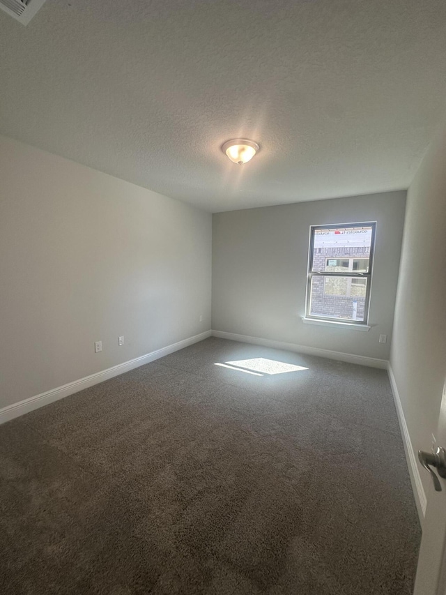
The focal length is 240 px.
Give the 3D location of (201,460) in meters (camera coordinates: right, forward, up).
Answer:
(-0.16, 1.77, -1.20)

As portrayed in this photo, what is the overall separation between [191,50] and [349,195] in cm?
296

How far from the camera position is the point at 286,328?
163 inches

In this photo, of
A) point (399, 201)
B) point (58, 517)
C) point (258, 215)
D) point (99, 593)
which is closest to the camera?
point (99, 593)

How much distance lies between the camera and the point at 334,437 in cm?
205

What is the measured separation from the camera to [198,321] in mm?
4598

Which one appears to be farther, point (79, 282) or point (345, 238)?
point (345, 238)

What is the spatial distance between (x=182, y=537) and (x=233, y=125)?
259cm

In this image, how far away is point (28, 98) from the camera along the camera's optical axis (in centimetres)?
154

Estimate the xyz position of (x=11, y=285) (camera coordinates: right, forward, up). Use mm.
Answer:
(-1868, 2127, 105)

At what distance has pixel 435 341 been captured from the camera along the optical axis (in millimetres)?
1421

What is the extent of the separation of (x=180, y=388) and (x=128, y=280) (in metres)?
1.55

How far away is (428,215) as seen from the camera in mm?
1851

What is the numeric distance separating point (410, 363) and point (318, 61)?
7.27 ft

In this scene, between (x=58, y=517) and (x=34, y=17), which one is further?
(x=58, y=517)

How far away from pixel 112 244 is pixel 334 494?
3.13 m

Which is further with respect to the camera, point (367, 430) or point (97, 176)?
point (97, 176)

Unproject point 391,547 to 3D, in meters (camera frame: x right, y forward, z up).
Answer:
(0.85, 1.22, -1.27)

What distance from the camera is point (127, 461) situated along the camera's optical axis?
1750 mm

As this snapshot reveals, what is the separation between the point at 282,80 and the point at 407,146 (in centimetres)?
139

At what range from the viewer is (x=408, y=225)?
2713 millimetres

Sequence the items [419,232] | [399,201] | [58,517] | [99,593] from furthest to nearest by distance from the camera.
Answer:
[399,201]
[419,232]
[58,517]
[99,593]

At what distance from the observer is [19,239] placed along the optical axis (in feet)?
7.05
